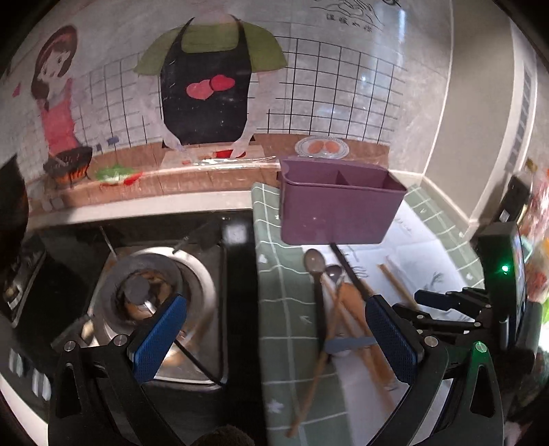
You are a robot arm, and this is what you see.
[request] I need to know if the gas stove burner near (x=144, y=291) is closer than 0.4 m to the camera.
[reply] Yes.
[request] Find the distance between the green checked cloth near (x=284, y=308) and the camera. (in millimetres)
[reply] 222 mm.
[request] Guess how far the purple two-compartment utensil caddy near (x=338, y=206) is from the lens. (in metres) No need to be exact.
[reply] 0.28 m.
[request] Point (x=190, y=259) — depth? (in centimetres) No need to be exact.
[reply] 27 cm.
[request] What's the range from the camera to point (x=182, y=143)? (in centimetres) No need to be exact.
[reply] 35 cm.
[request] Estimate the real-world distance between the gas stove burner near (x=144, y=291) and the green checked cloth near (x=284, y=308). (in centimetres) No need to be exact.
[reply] 16 cm.
